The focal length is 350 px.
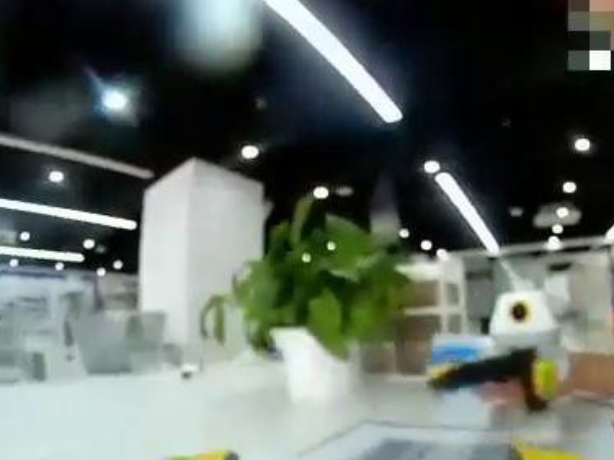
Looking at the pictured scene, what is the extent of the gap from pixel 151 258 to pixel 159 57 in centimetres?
204.3

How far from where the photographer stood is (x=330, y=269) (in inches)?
20.13

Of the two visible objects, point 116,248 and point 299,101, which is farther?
point 116,248

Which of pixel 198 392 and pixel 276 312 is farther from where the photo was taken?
pixel 198 392

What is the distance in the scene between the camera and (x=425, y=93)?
2.721m

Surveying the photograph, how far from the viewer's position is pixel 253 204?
12.896ft

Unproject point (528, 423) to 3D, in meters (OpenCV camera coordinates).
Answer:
(0.252, 0.218, 0.294)

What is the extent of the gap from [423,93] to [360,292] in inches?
105.83

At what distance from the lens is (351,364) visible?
58.1 centimetres

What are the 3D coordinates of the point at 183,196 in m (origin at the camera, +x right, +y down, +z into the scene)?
(-1.223, -0.362, 3.295)

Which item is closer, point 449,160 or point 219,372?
point 219,372

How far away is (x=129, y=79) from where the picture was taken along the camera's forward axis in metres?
2.418

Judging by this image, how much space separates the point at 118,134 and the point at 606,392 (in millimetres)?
3830

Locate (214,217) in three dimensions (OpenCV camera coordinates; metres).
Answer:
(-0.937, -0.145, 3.453)

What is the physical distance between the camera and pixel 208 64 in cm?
243.0

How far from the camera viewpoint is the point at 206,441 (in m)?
0.355

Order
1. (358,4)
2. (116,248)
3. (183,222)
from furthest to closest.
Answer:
(116,248) → (183,222) → (358,4)

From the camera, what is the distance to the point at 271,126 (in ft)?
10.646

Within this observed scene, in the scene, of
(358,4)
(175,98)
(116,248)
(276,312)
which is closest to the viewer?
(276,312)

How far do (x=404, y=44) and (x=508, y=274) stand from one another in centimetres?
395.1

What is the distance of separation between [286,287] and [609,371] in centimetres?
52.4

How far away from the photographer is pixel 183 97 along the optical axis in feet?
9.065

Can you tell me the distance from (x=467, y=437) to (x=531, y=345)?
0.136 m
